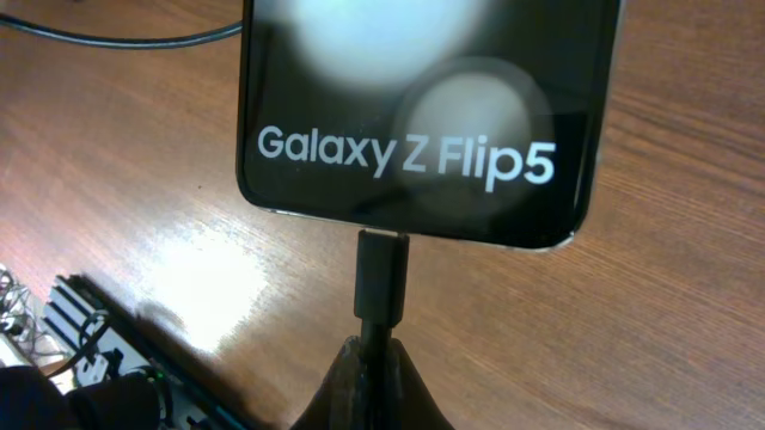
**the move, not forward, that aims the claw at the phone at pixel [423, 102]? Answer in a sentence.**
Move 0.3 inches to the right and 2.4 inches up to align with the phone at pixel [423, 102].

